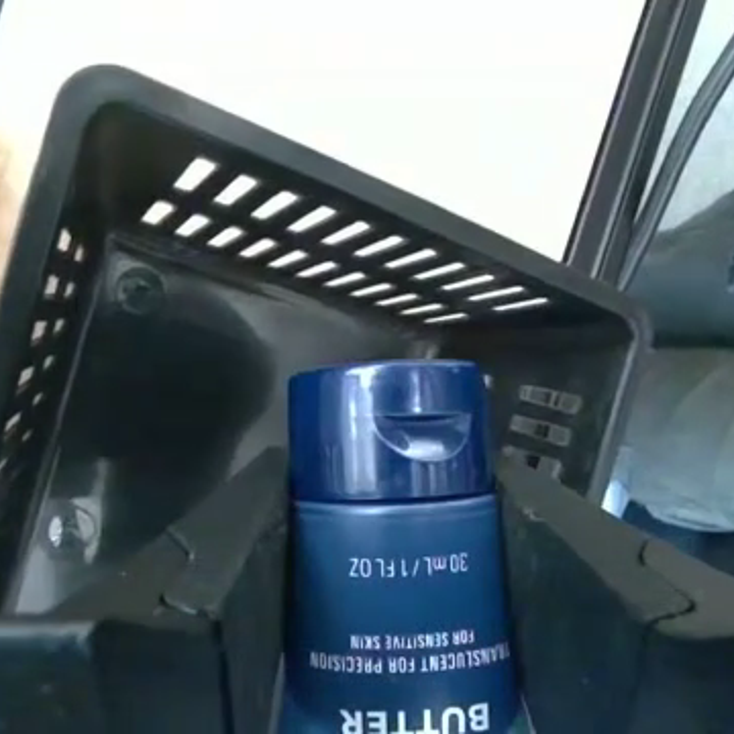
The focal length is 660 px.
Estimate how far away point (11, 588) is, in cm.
14.5
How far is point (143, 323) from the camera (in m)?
0.152
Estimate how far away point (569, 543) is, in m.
0.071
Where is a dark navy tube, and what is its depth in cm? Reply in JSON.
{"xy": [386, 535], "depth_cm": 8.1}
